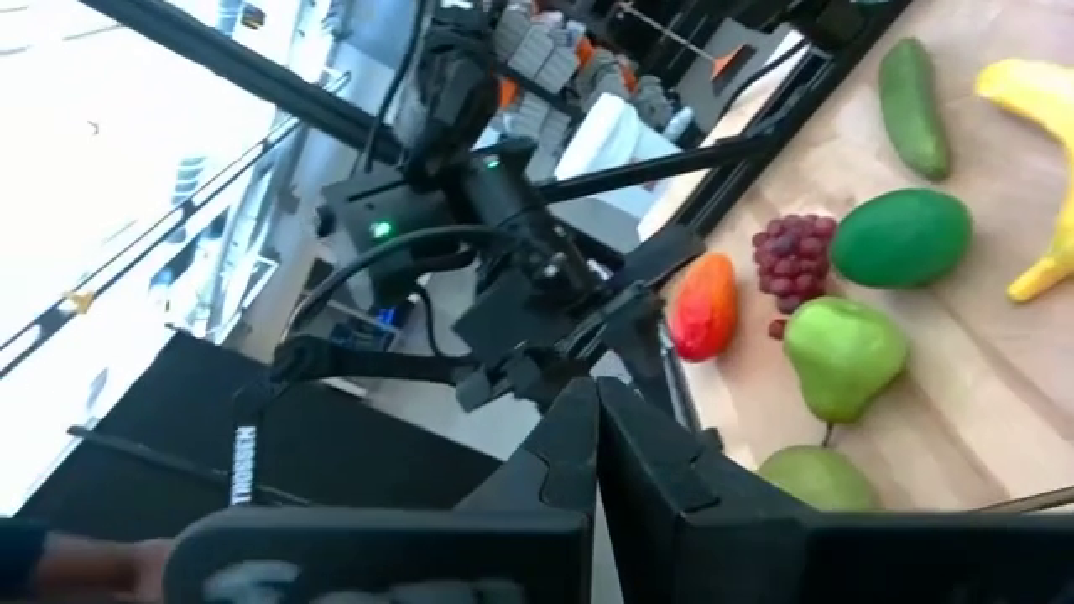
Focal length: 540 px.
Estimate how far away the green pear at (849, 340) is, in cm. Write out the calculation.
Physical size ≈ 7.6 cm
Edges: (802, 393), (876, 310)
Size in pixels = sqrt((876 - 802)^2 + (393 - 310)^2) = 111 px
Depth = focal length * physical size / size in pixels = 540 * 7.6 / 111 = 37.0 cm
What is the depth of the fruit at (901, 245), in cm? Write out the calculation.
Physical size ≈ 6.7 cm
Edges: (901, 190), (901, 287)
Size in pixels = 287 - 190 = 97 px
Depth = focal length * physical size / size in pixels = 540 * 6.7 / 97 = 37.3 cm
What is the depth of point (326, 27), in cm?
461.1
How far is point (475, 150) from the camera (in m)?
0.35
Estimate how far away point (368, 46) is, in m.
4.73
